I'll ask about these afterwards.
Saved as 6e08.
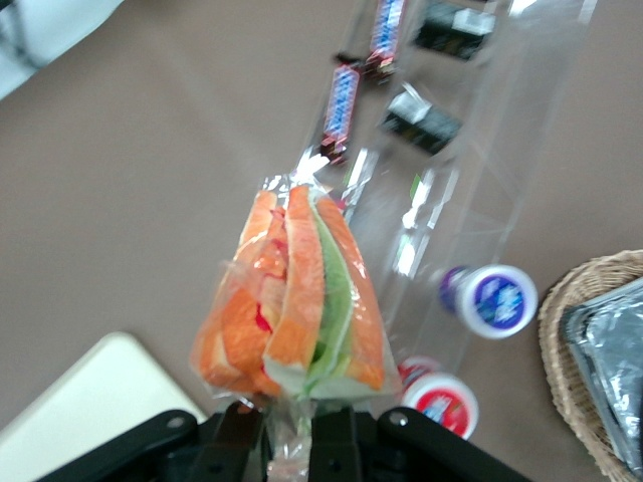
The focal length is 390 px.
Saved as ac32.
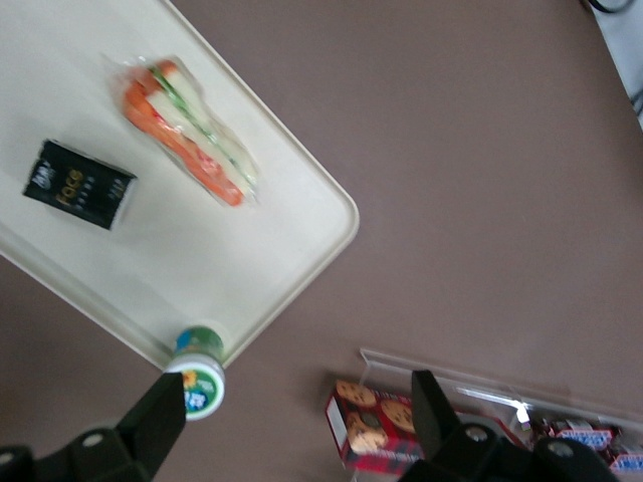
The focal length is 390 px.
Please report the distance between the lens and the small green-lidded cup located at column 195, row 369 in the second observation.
~0.332 m

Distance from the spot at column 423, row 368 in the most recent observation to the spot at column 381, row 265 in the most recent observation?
~0.160 m

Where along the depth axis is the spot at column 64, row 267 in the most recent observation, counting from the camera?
~0.368 m

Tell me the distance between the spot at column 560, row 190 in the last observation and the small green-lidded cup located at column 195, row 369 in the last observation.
~0.468 m

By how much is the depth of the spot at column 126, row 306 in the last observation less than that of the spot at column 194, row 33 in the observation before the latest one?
0.155 m

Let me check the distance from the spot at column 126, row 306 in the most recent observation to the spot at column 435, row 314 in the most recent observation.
~0.348 m

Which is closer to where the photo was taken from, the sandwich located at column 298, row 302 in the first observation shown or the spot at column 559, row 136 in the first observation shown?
The sandwich located at column 298, row 302 in the first observation shown

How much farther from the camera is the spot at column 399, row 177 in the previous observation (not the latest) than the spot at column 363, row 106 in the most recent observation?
0.124 m

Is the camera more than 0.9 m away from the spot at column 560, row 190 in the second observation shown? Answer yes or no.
No

